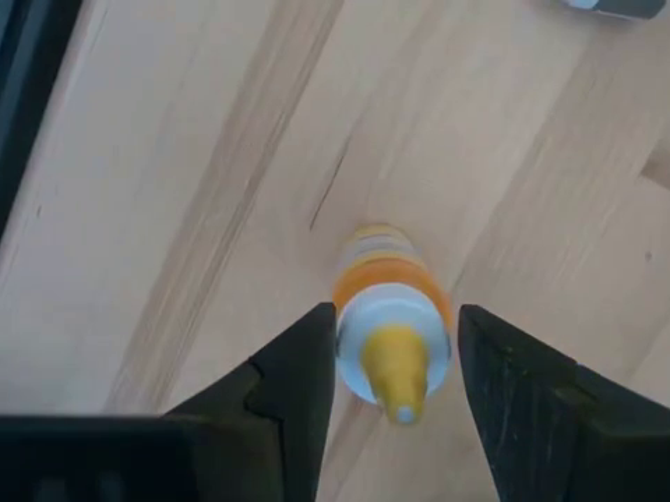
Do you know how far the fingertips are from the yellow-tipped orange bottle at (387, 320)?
0.007 metres
